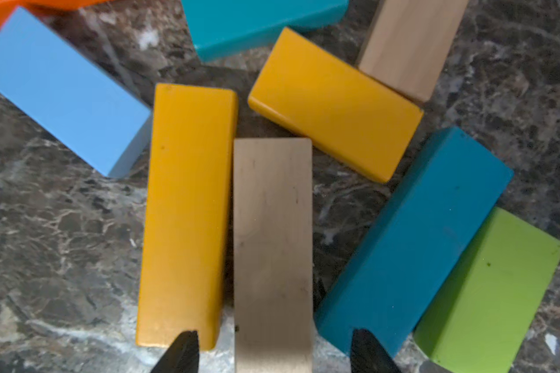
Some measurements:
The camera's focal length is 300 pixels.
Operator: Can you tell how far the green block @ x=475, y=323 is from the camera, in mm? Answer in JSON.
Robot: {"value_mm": 112}
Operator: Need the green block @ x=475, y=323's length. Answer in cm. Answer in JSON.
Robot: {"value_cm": 6.0}
